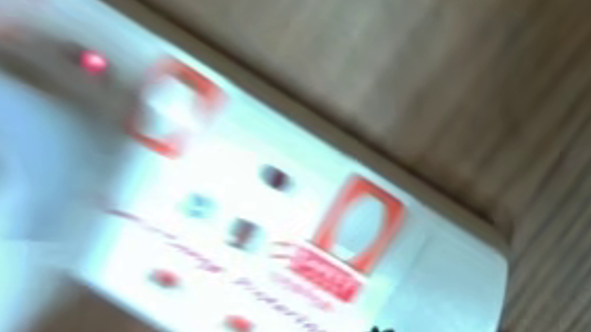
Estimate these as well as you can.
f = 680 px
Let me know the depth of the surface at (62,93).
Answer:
The camera is 0.160 m from the surface at (62,93).
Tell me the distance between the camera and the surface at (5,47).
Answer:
Somewhere near 0.167 m.
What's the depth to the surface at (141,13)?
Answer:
Somewhere near 0.189 m.
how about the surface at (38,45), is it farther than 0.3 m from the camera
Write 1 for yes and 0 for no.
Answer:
0
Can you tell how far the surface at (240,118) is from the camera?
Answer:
Depth: 0.179 m.
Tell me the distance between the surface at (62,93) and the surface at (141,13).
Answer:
Just about 0.039 m.
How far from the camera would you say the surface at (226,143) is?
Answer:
It's 0.179 m away.
